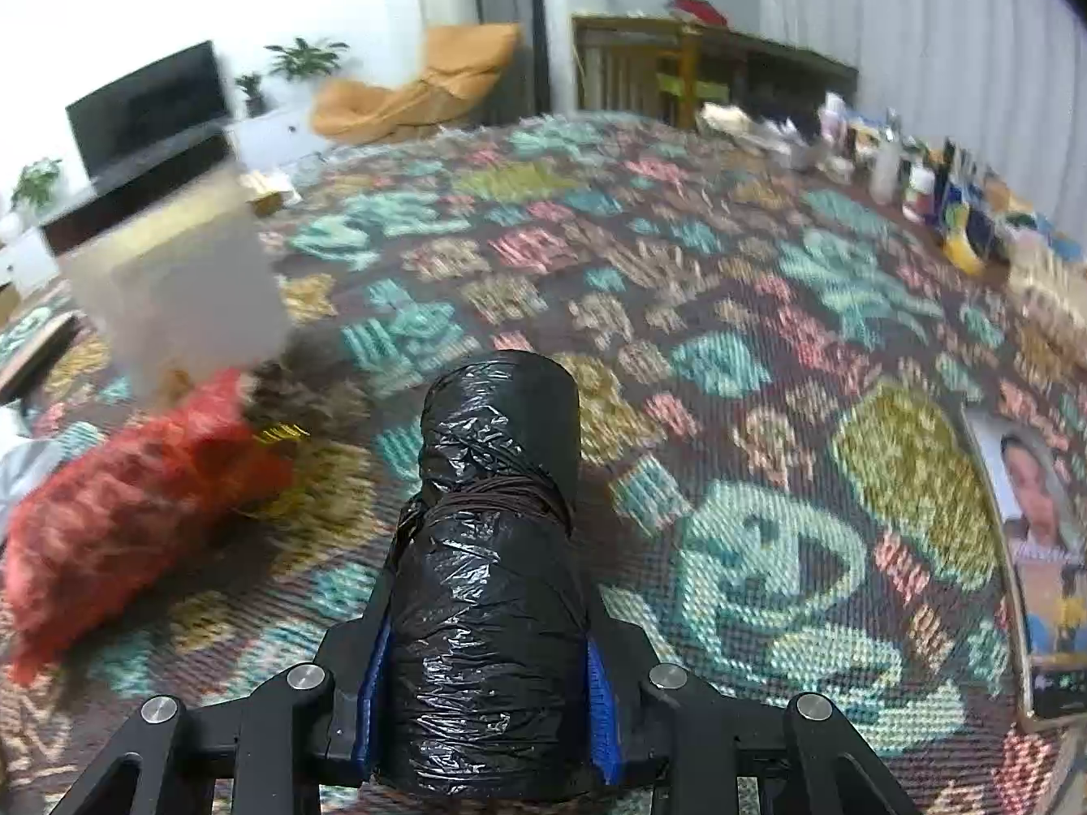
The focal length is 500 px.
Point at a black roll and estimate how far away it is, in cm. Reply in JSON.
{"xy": [485, 711], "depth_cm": 7.4}
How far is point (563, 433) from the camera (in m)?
0.126
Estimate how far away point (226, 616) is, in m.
0.136
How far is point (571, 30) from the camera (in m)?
1.645
